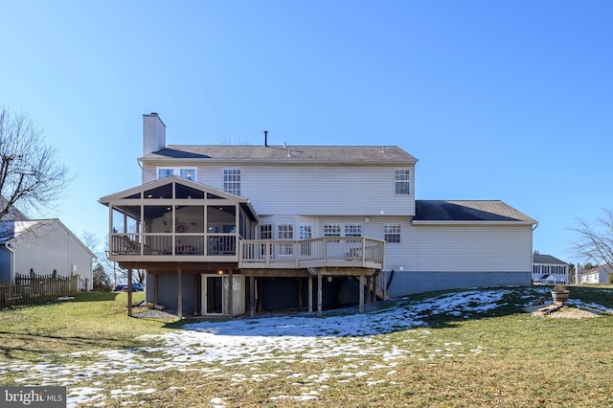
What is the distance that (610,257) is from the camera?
41.8m

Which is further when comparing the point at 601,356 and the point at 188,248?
the point at 188,248

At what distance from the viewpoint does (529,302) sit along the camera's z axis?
15.6 meters

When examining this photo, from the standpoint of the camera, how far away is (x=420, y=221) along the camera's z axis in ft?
71.8

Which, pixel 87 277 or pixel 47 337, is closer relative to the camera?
pixel 47 337

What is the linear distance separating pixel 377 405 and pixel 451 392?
3.88ft

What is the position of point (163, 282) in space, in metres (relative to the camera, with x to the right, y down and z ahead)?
(-5.93, 3.23, 20.22)

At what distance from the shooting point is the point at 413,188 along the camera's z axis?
70.9ft

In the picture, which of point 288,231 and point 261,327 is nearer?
point 261,327

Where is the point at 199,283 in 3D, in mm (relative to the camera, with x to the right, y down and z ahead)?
(-4309, 3227, 19703)

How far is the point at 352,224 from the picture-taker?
72.0 feet

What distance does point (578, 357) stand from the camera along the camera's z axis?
8.54 meters

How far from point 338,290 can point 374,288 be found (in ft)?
7.56

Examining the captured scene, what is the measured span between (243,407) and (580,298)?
13.5 meters

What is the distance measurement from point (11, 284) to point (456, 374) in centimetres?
2080

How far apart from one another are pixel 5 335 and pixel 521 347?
1339 cm

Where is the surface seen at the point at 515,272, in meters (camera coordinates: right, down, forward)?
(9.51, 3.11, 22.19)

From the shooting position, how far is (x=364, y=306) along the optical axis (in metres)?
18.7

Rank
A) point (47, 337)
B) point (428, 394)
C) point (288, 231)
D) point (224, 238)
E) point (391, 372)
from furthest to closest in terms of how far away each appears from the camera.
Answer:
point (288, 231), point (224, 238), point (47, 337), point (391, 372), point (428, 394)

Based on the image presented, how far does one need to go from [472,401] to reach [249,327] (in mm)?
9397

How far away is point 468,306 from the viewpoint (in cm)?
1577

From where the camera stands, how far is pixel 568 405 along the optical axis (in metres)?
5.93

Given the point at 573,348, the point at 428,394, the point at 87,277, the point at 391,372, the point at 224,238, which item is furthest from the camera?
the point at 87,277
